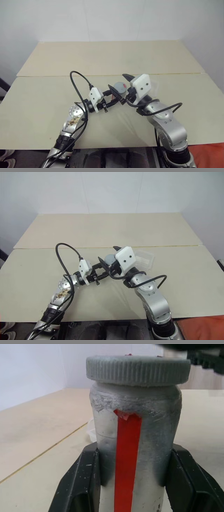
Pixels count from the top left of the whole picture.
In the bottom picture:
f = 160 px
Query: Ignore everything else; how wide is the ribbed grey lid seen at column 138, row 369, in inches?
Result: 0.4
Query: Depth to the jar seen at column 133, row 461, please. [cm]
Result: 7.2
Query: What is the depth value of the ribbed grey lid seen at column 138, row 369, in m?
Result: 0.058
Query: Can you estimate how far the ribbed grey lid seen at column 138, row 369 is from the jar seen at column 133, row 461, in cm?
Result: 3.7
